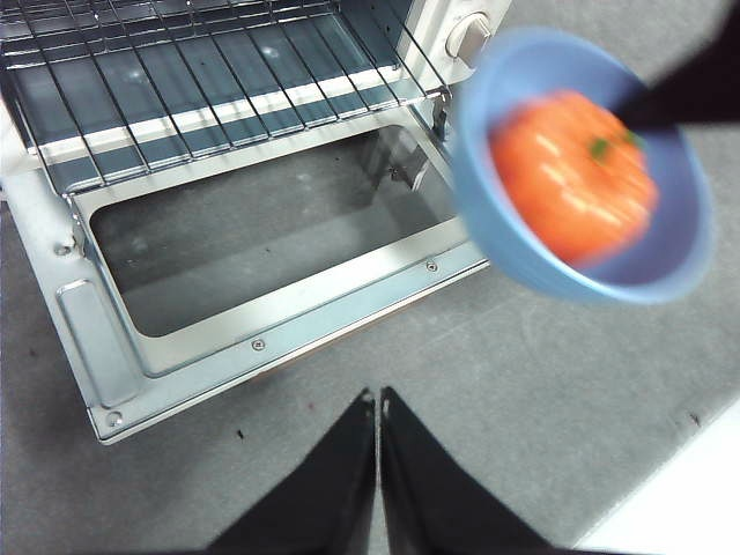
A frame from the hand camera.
How far away from the viewer does the pumpkin located at x=572, y=174 sit? Roughly is fine. Answer in a sentence.

The pumpkin located at x=572, y=174 appears at a camera distance of 24 cm.

i need the depth for point x=524, y=488
Roughly is fine. Answer in a sentence.

From where the picture was taken, point x=524, y=488 is about 33 cm away.

Which is closer to where the photo was taken from, point x=675, y=39 or point x=555, y=472? Answer in a sentence.

Of the two, point x=675, y=39 and point x=555, y=472, the one nearest the camera is point x=555, y=472.

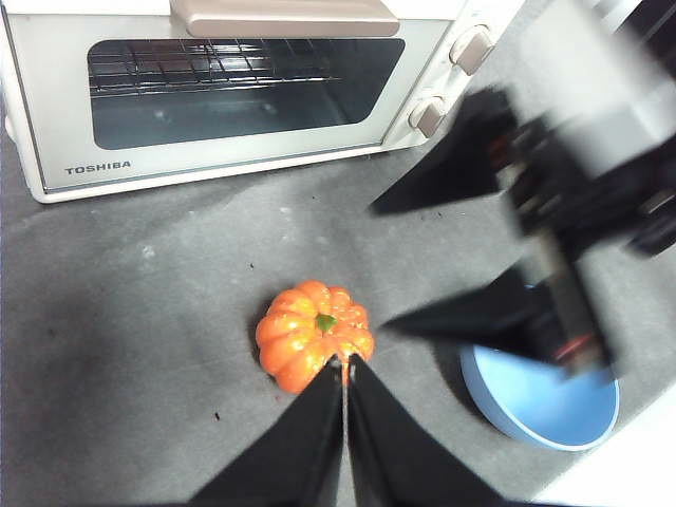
How far away from the viewer does point x=394, y=469 sit? Roughly is fine. Tell me briefly.

Point x=394, y=469 appears at a camera distance of 7 cm.

i need the depth for point x=562, y=484
Roughly is fine. Answer in a sentence.

From where the picture was taken, point x=562, y=484 is about 40 cm away.

Which is closer to where the photo was taken from, the bowl located at x=541, y=398 or the pumpkin located at x=315, y=335? Answer in a sentence.

Of the two, the bowl located at x=541, y=398 and the pumpkin located at x=315, y=335, the one nearest the camera is the pumpkin.

